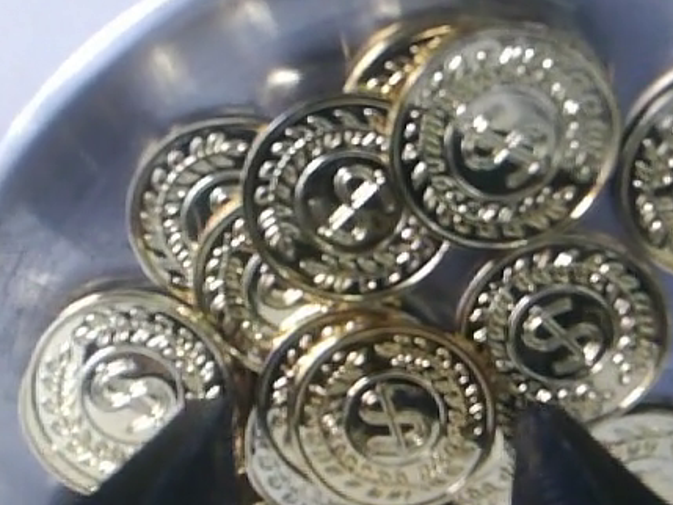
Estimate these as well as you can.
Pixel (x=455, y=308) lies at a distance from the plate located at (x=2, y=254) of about 7.1 centimetres.
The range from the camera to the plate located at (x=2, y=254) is 12.4 centimetres.
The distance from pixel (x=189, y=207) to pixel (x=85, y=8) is 3.2 centimetres.
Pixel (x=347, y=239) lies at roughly 11.6 centimetres from the camera.
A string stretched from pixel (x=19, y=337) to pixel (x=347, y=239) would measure 5.6 centimetres.
